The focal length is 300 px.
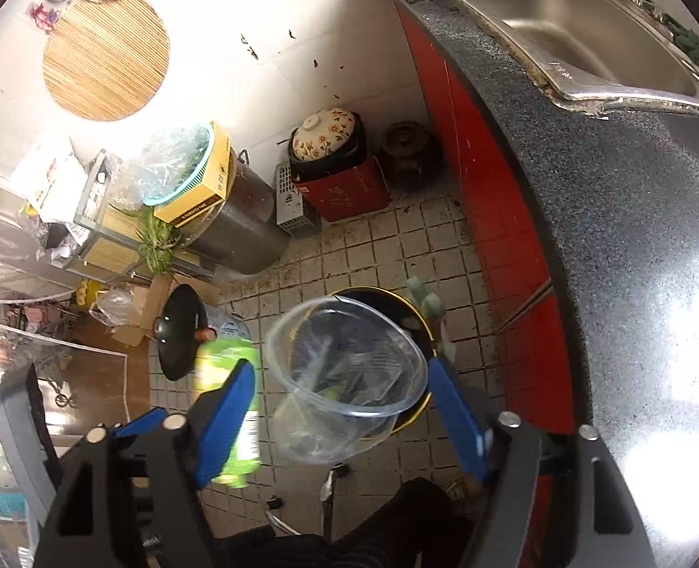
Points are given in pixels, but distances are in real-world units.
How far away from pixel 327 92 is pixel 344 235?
530mm

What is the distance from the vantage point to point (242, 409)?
0.097 m

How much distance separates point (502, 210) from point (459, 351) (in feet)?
1.851

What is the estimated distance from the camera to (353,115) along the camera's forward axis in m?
0.832

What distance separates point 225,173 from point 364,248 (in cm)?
54.4

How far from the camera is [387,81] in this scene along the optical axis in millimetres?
789

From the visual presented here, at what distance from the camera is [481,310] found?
841 millimetres

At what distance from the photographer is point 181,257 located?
44.64 inches

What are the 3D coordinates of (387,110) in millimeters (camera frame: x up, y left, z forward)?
(614, -136, 909)

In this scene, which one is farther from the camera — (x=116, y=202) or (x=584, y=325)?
(x=116, y=202)

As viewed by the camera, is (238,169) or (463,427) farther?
(238,169)

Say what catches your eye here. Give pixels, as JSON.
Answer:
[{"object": "wrapper", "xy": [246, 447]}, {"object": "dark speckled counter", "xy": [630, 213]}, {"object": "steel sink", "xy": [606, 54]}, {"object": "clear plastic cup", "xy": [346, 356]}]

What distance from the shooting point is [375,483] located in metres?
0.814

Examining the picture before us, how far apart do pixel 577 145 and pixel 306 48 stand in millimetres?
826

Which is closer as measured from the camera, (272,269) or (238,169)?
(238,169)

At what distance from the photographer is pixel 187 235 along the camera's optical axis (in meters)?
0.861

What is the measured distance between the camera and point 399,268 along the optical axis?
3.229ft

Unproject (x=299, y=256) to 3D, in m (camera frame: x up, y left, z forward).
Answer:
(0.108, 0.195, 1.152)
